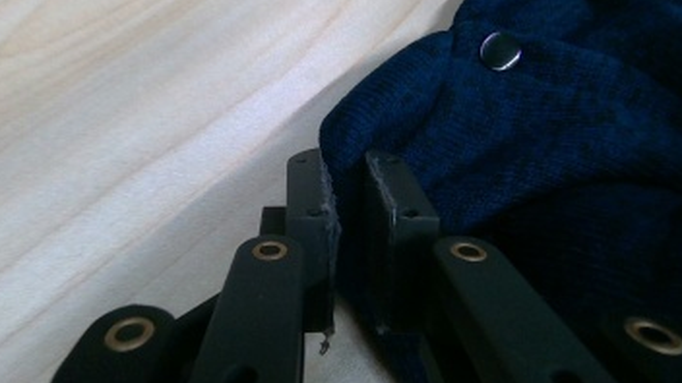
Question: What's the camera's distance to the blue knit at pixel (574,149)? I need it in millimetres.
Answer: 94 millimetres

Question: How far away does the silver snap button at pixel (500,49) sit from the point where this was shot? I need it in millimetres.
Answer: 115 millimetres

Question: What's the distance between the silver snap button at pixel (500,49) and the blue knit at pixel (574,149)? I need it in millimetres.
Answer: 36 millimetres

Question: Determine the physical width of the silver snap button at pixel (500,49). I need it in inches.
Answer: 0.4 inches

